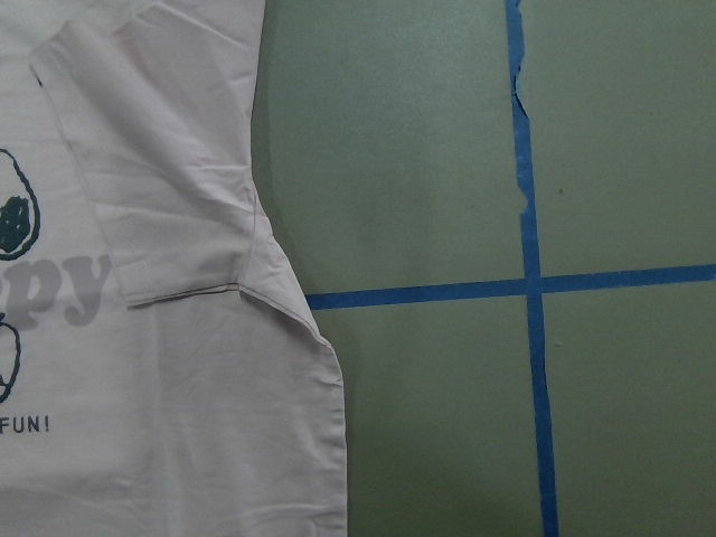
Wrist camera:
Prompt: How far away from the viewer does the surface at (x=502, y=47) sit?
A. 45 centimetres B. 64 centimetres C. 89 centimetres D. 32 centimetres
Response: D.

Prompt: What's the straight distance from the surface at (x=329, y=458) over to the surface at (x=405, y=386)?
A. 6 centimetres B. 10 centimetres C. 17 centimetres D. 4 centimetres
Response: A.

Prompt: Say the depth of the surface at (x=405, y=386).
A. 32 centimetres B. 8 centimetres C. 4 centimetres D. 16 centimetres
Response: A.

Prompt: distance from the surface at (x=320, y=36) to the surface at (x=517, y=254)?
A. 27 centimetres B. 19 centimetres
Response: B.

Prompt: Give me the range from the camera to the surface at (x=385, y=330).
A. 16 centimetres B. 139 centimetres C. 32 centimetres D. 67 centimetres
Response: C.

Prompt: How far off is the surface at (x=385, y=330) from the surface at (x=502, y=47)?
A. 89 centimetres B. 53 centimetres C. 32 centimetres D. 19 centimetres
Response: D.

